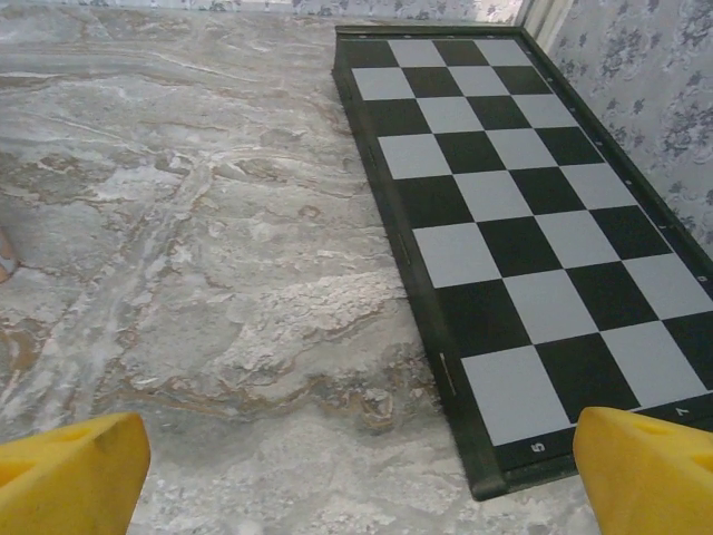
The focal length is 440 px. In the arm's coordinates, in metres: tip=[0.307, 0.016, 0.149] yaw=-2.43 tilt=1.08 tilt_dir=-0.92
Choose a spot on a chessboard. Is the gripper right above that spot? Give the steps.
Chessboard: pixel (558, 284)
Where the gripper would land: (333, 514)
Offset right in the image ~ 0.120 m
Offset up in the image ~ 0.105 m
Image right, in the arm's axes = (cos(yaw), sin(yaw)) = (cos(-2.43), sin(-2.43)) = (-0.757, -0.653)
Image up, in the arm's axes = (-sin(yaw), cos(yaw)) = (0.653, -0.757)
Move = offset right * image right + offset up * image up = 0.120 * (-0.757, -0.653) + 0.105 * (0.653, -0.757) = (-0.022, -0.158) m
New position = tip + move = (0.307, 0.016) + (-0.022, -0.158) = (0.285, -0.142) m
Distance to move = sqrt((-0.022)**2 + (-0.158)**2) = 0.160 m
Lined up (within 0.02 m)? 0.160 >= 0.02, so no
